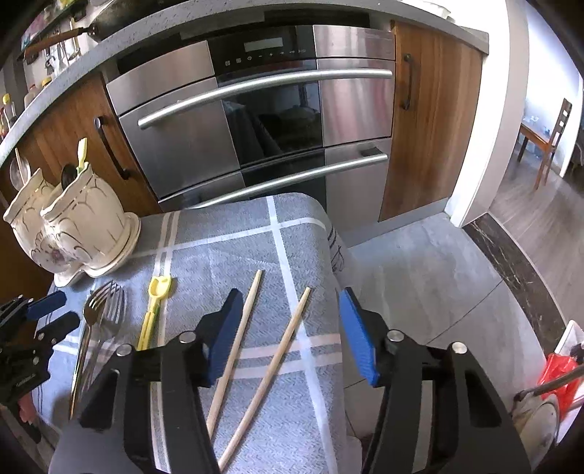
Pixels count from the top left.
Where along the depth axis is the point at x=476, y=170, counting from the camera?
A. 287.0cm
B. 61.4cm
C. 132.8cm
B
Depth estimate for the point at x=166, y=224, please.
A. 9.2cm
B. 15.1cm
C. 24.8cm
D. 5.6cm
C
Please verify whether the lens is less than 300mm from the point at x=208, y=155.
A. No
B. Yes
A
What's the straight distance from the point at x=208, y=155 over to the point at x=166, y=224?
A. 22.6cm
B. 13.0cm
A
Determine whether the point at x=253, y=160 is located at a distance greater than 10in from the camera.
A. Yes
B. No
A
